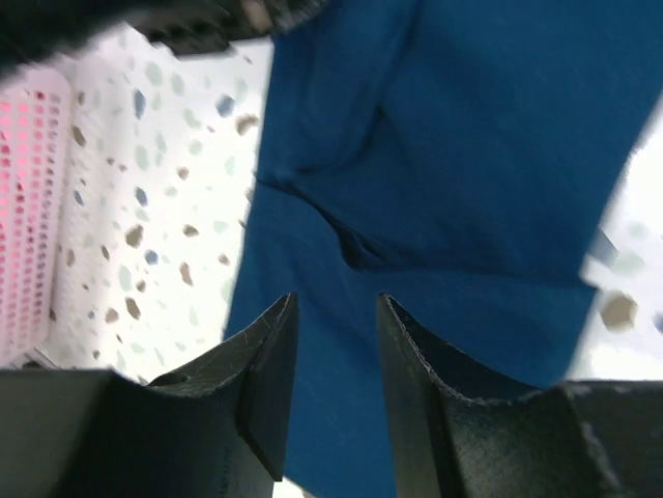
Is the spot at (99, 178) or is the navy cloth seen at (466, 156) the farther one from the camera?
spot at (99, 178)
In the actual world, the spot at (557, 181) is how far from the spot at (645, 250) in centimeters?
5.2
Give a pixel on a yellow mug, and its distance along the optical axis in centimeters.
no yellow mug visible
